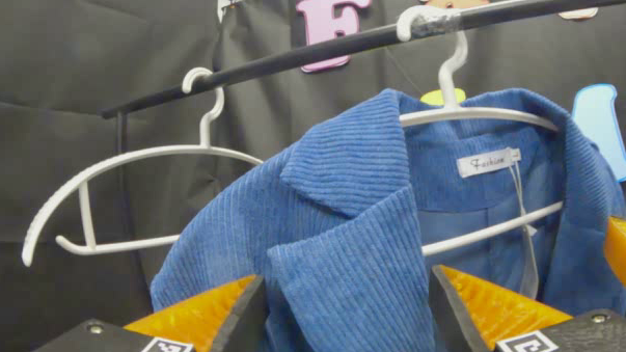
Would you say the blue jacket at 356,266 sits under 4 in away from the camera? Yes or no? no
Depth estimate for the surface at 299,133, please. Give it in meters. 1.053 m
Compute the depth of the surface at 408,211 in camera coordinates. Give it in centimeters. 16.2 cm
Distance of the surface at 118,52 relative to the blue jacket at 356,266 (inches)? 42.5 in
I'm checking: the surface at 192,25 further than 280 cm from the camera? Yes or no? no
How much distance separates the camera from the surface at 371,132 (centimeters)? 17.4 cm
